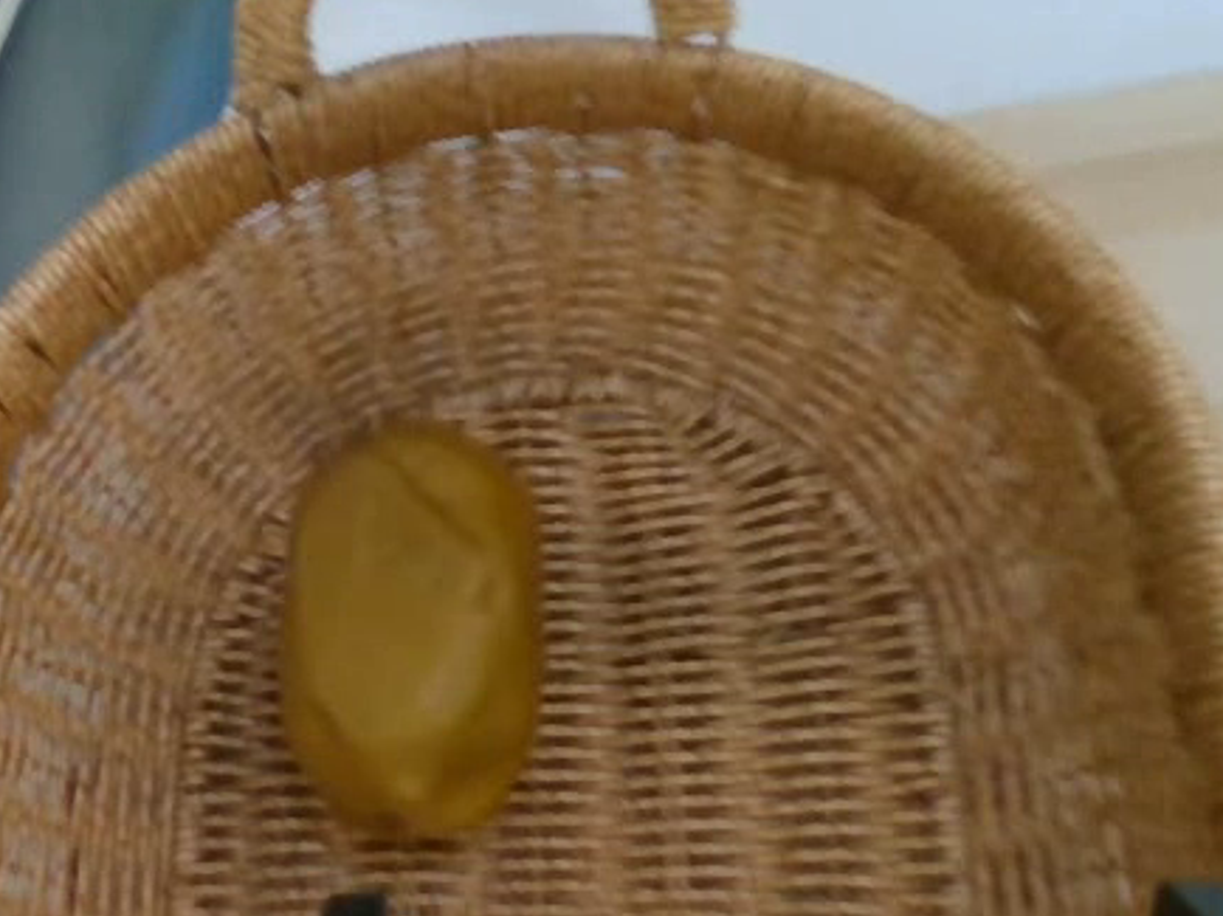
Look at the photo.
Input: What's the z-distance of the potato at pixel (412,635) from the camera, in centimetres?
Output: Maybe 33.0 cm.
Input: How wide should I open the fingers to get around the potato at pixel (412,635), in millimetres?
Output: Best guess: 52 mm.
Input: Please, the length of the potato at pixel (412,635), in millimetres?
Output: I make the potato at pixel (412,635) about 88 mm.
